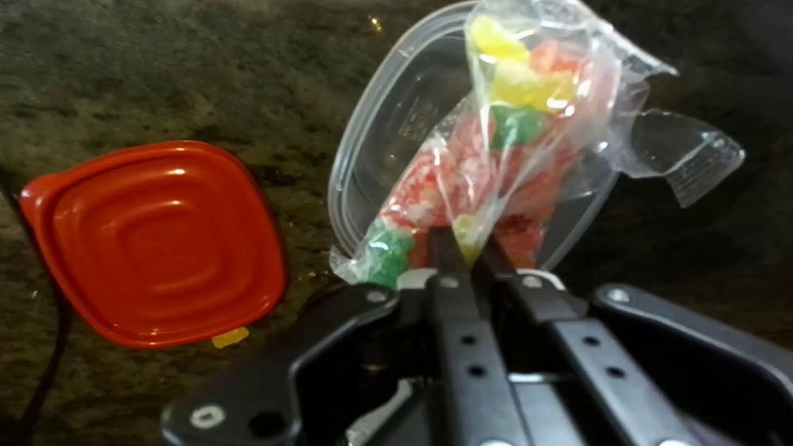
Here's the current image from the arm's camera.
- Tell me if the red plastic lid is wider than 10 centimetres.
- yep
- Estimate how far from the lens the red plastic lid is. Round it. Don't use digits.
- thirty-seven centimetres
